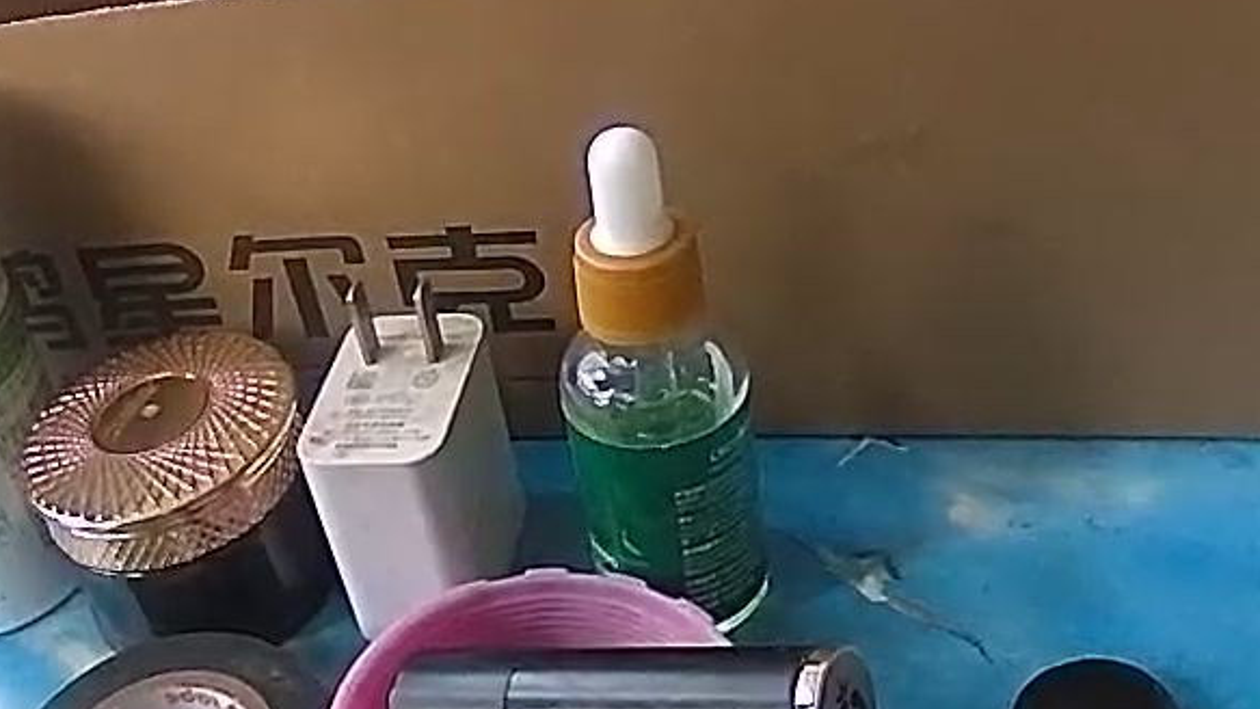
> If this photo were printed as a transparency, would the charger appear on the right or left when viewed face-down?
[A] left [B] right
B
> Sweeping the charger away from the dropper bottle seen at (647,381) means moving it which way in the image, left or right?
[A] left [B] right
A
